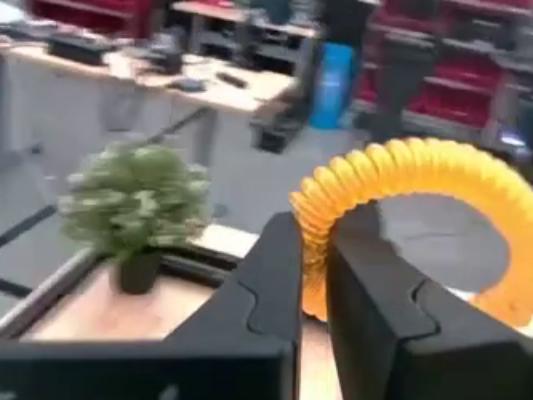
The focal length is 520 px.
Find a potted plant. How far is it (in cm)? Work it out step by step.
Position in the image: (132, 204)
Endpoints: (85, 162), (180, 246)
Apparent size = √((180 − 85)² + (246 − 162)²) = 127 px
Actual size ≈ 16.5 cm
Depth = focal length × actual size ÷ apparent size = 520 × 16.5 ÷ 127 = 67.6 cm
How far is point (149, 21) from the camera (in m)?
4.553
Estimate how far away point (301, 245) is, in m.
0.090
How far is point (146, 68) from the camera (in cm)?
221.0
